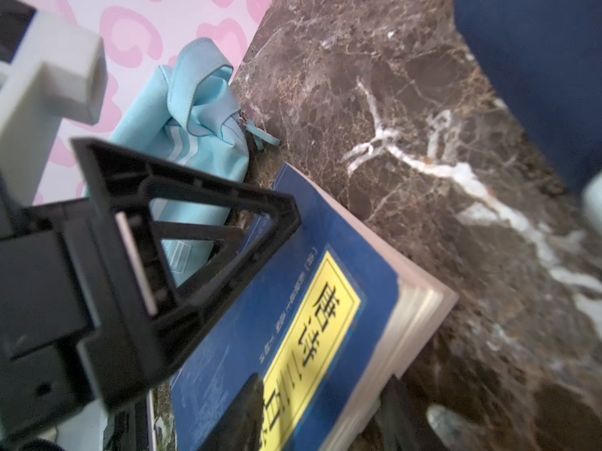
point 85,169/point 217,97 farther from lens	point 217,97
range to point 252,205	11 cm
distance point 39,52 to point 462,183	17 cm
